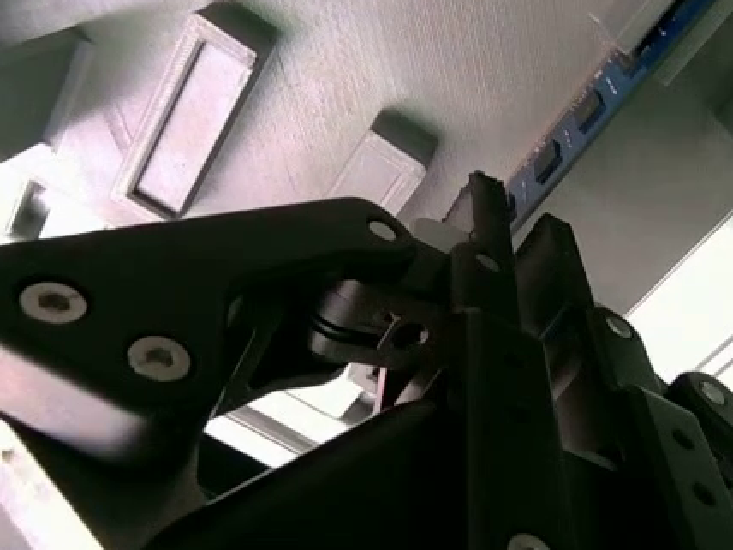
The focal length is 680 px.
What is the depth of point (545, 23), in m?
0.158
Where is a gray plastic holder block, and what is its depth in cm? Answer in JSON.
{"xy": [225, 45], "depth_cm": 15.5}
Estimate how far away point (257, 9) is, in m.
0.161
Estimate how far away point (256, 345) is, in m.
0.102
